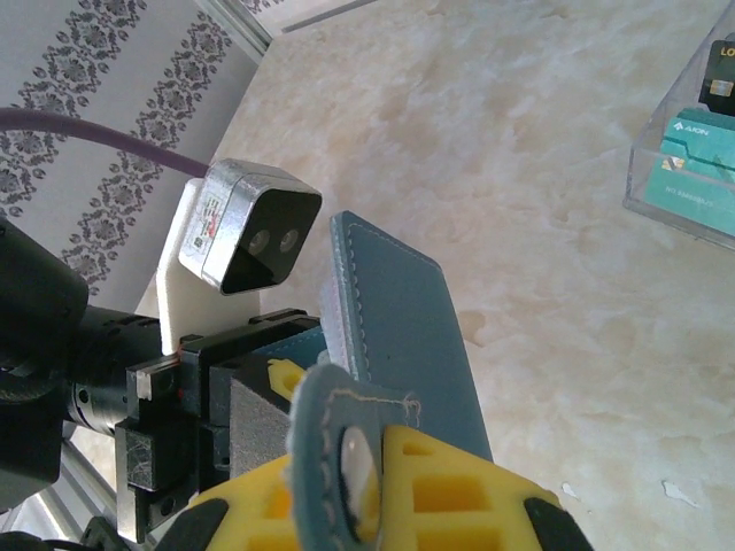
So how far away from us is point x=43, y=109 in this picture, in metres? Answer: 0.599 metres.
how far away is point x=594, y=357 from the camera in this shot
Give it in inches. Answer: 11.0 inches.
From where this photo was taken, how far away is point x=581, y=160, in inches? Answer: 13.4 inches.
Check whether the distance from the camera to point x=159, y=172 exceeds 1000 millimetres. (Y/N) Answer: N.
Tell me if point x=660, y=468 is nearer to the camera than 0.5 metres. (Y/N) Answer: Y.
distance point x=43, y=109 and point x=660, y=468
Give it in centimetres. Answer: 76.8 centimetres.
